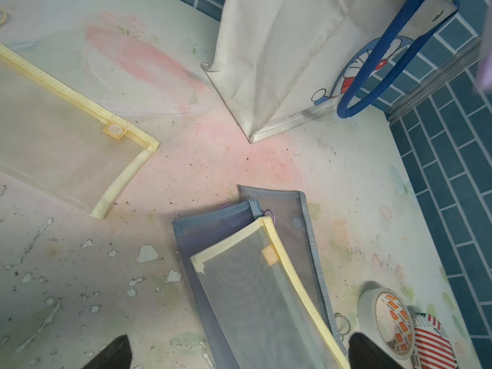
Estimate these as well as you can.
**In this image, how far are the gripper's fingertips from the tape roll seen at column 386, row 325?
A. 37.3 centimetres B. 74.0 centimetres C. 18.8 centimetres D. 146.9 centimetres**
A.

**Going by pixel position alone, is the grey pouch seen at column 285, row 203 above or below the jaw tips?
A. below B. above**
B.

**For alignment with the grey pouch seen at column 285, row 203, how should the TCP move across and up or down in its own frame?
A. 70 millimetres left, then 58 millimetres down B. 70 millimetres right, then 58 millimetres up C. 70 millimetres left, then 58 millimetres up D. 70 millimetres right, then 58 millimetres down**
D.

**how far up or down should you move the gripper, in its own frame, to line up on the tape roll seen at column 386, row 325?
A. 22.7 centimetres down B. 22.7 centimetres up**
A.

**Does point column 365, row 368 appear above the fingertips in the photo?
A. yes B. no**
B.

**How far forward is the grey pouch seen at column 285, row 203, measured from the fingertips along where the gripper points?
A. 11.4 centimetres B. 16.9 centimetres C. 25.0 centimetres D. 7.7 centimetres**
C.

